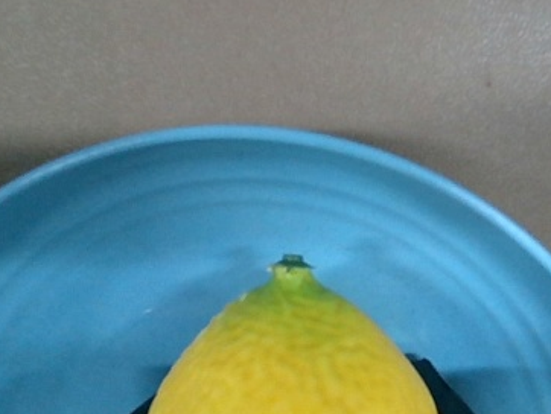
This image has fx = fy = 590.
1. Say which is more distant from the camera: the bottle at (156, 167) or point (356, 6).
no bottle in this image
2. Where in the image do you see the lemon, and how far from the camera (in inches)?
(289, 411), 4.0 in
